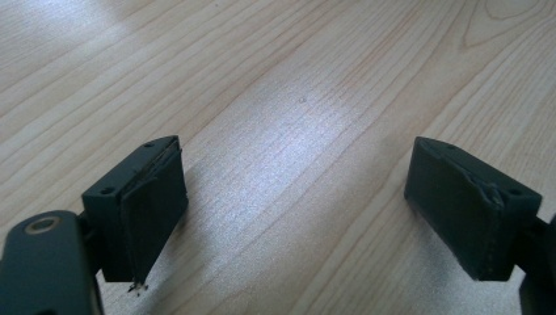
What depth would a depth sensor at the camera report for pixel <546, 154> (centimetres)?
11.2

Please estimate how far pixel <546, 154> lies from pixel <255, 47>. (in centimetres)
12.9

what depth is pixel <293, 252> at
(in centimetres)
9.5

How far away from the viewer does pixel <491, 139> sit (centimetres)?
11.5

Please report the distance between the lens and pixel <255, 47>. (in centimetres)
13.2

Are the camera and pixel <38, 89> separated by more than 9 cm?
yes

